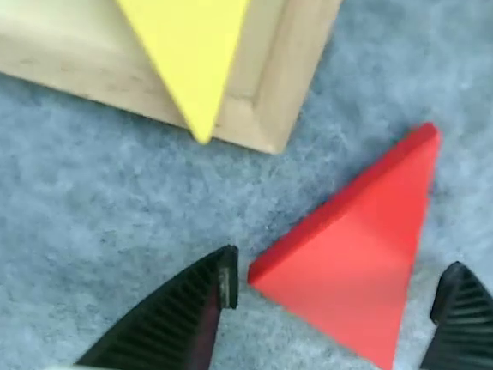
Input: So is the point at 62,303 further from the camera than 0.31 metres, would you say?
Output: nope
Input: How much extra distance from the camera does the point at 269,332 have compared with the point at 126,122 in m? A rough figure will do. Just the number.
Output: 0.04
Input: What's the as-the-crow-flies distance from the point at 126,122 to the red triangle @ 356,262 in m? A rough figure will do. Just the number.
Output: 0.07
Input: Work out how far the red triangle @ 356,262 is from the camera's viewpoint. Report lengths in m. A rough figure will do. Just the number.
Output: 0.11
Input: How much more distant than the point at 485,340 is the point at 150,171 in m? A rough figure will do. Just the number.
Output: 0.03
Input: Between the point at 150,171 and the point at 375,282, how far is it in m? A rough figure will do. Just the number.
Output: 0.07
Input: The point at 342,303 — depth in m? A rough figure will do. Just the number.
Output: 0.11
